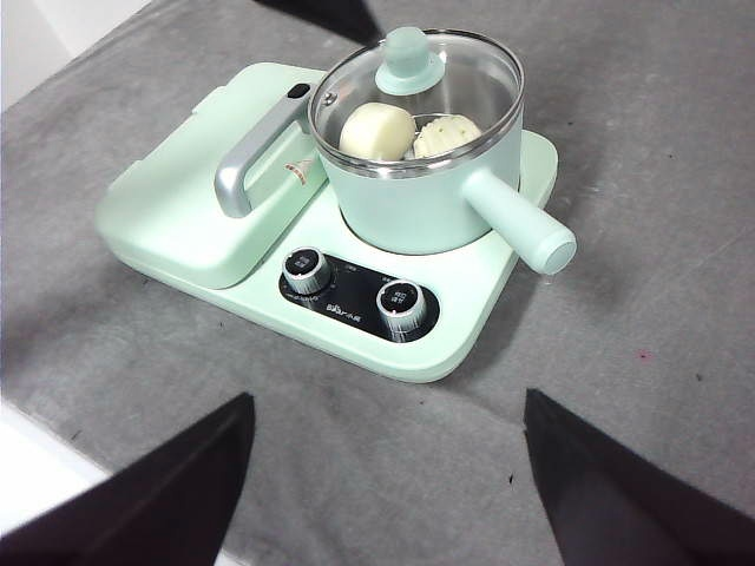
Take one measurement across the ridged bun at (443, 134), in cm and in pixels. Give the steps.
Actual size: about 4.9 cm
Edge pixels: (413, 150), (471, 121)
Size in pixels = sqrt((471 - 413)^2 + (150 - 121)^2) = 65 px
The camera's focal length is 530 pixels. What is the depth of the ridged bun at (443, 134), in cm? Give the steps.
Distance from the camera = focal length * actual size / size in pixels = 530 * 4.9 / 65 = 40.0 cm
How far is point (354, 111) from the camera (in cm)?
41.4
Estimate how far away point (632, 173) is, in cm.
49.3
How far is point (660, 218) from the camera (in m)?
0.458
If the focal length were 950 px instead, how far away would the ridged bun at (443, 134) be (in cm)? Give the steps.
Distance from the camera = focal length * actual size / size in pixels = 950 * 4.9 / 65 = 71.6 cm
